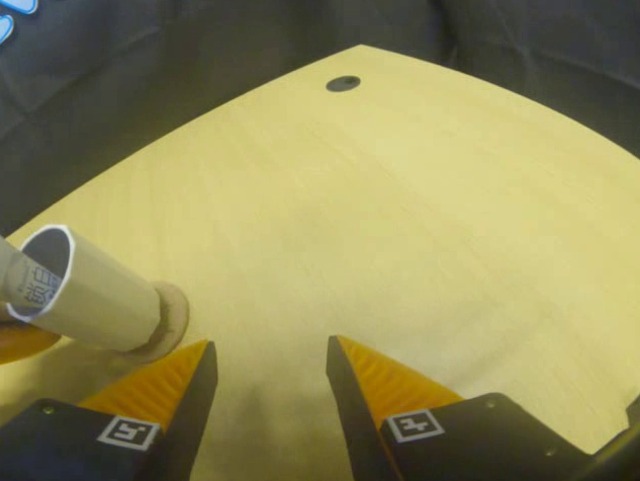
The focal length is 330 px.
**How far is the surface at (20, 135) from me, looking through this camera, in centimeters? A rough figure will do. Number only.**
41

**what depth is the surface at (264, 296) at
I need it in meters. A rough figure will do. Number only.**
0.26

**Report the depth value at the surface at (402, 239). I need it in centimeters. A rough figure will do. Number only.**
27

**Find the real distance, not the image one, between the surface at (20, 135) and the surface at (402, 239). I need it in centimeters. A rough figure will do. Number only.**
67

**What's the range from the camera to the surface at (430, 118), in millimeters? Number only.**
355

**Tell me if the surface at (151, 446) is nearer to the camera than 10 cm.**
Yes.

